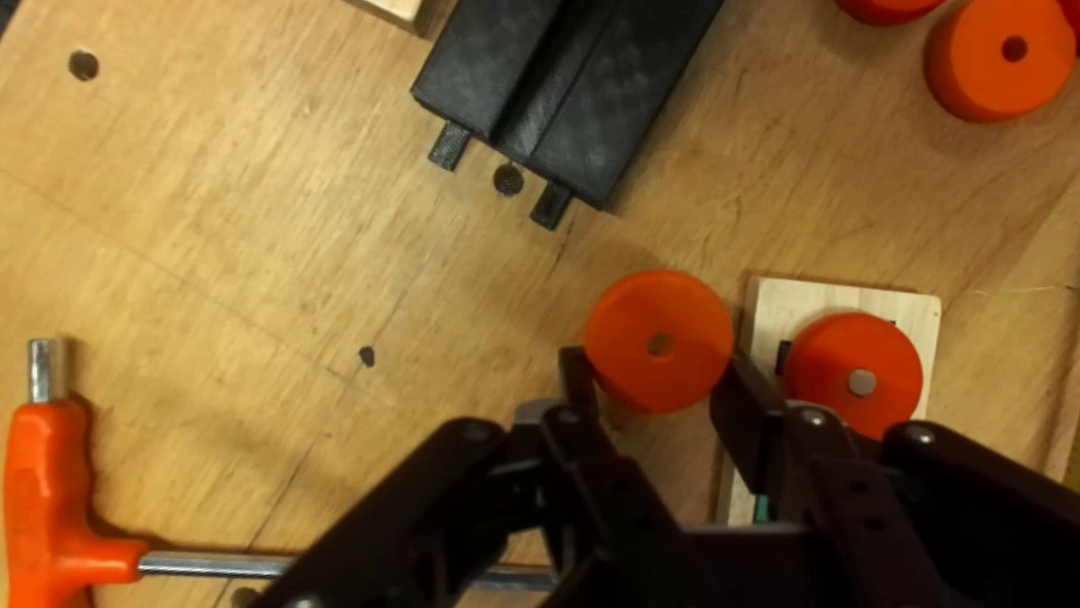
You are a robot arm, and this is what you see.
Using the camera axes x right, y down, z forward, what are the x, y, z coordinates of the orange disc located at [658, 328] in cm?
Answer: (3.0, 0.5, 15.9)
